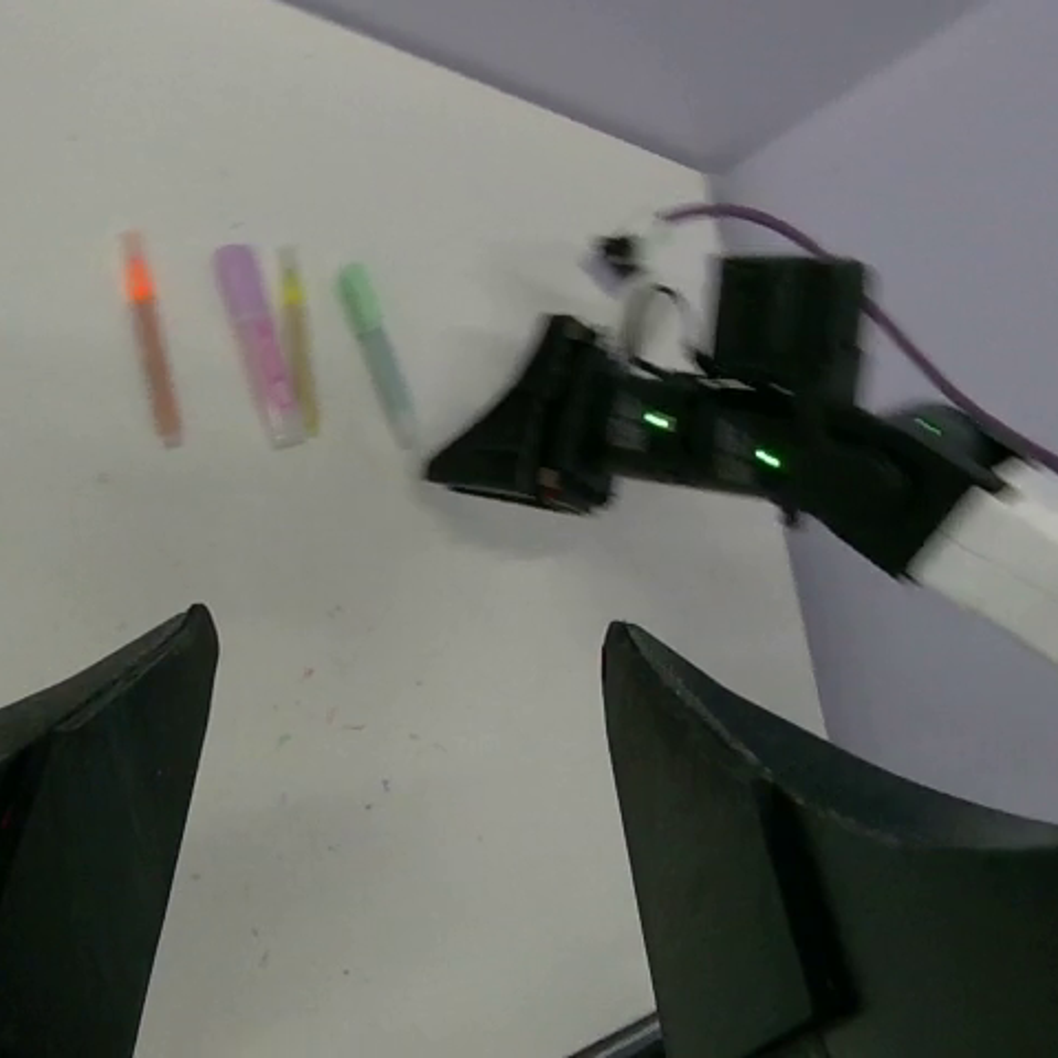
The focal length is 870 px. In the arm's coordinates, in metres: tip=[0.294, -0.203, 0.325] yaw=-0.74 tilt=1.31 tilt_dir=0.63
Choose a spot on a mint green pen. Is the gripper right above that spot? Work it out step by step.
Mint green pen: pixel (355, 292)
Where the gripper would land: (8, 764)
Gap right in the picture ≈ 0.149 m
Gap up in the picture ≈ 0.307 m
Picture right, in the arm's axes = (cos(yaw), sin(yaw)) = (cos(-0.74), sin(-0.74)) = (0.738, -0.674)
Picture up, in the arm's axes = (-sin(yaw), cos(yaw)) = (0.674, 0.738)
Move = gap right * picture right + gap up * picture up = 0.149 * (0.738, -0.674) + 0.307 * (0.674, 0.738) = (0.317, 0.126) m
Target = tip + move = (0.294, -0.203) + (0.317, 0.126) = (0.611, -0.077) m
Length of the move = sqrt(0.317^2 + 0.126^2) = 0.341 m
Lined up (within 0.02 m)? 0.341 >= 0.02, so no
